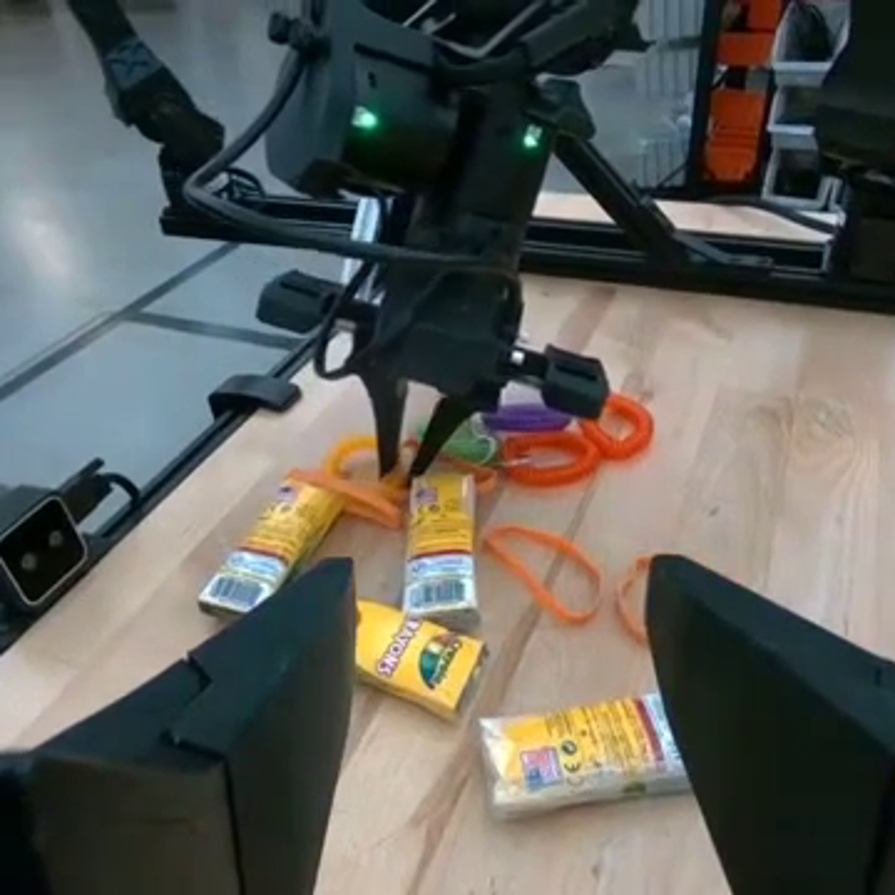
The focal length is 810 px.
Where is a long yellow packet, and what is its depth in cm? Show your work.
Pixel: (592, 754)
Endpoints: (576, 707), (590, 801)
Apparent span = sqrt((590 - 576)**2 + (801 - 707)**2) = 95 px
True span ~ 3.3 cm
Depth = focal length * true span / apparent span = 810 * 3.3 / 95 = 28.1 cm
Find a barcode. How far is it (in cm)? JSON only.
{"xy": [448, 592], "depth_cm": 36.6}
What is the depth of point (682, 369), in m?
0.535
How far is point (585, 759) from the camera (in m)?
0.293
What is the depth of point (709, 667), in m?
0.087
